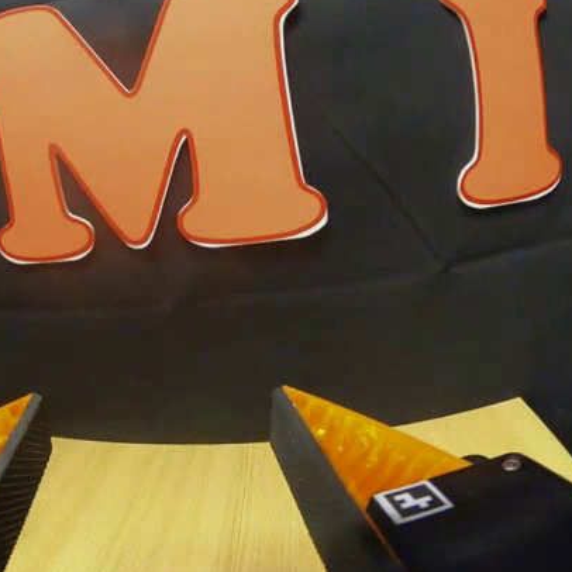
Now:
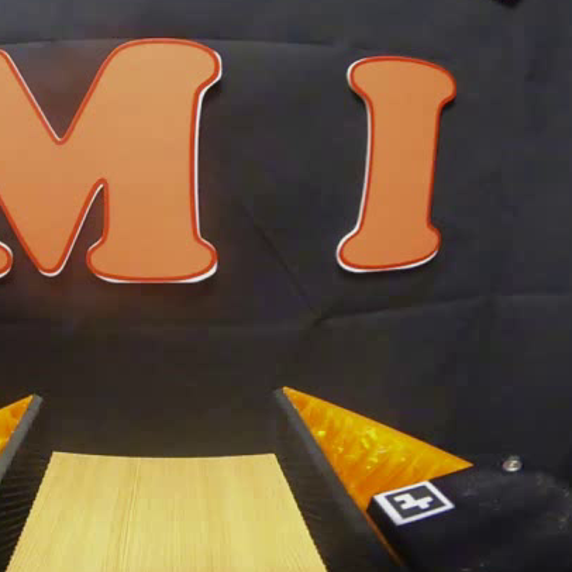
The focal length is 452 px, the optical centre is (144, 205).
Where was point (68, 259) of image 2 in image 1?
[157, 227]
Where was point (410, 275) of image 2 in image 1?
[536, 207]
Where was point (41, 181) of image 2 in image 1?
[115, 141]
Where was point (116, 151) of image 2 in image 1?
[194, 95]
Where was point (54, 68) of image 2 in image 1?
[109, 17]
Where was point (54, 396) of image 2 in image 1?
[155, 385]
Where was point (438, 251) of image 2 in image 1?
[561, 177]
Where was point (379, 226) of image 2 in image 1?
[498, 153]
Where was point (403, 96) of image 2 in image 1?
[496, 8]
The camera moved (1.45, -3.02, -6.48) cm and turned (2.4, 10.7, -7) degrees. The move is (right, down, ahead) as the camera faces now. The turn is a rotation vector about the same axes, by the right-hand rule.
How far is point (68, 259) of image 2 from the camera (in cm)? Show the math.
In image 1: (157, 227)
Lens distortion: too large to triangulate
Depth by eye ≈ 53.1 cm
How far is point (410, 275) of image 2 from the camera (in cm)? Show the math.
In image 1: (536, 207)
Lens distortion: too large to triangulate
Depth by eye ≈ 52.9 cm
